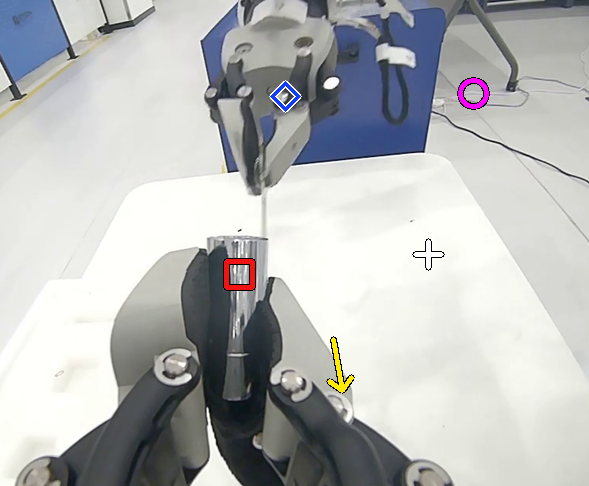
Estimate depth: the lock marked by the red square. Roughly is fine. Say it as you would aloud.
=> eleven centimetres
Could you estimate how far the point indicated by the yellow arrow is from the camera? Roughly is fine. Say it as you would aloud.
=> nine centimetres
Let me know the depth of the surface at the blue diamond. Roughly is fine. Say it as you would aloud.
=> twenty-three centimetres
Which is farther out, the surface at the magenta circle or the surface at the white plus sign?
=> the surface at the magenta circle
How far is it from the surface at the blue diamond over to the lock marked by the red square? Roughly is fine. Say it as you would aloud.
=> fifteen centimetres
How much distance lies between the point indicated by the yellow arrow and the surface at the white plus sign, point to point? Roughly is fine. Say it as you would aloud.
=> forty-six centimetres
